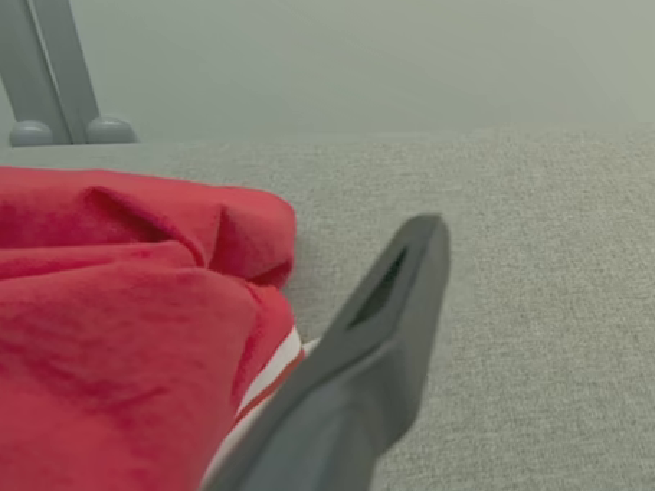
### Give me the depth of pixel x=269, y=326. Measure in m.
Approximately 0.242 m

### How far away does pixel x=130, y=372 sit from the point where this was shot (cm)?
Approximately 19.9 cm

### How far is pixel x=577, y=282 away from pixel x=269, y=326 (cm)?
Approximately 13.0 cm

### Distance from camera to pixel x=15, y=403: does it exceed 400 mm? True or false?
False

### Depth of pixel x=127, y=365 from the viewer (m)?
Approximately 0.199 m

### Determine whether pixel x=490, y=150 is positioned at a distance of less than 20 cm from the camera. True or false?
False

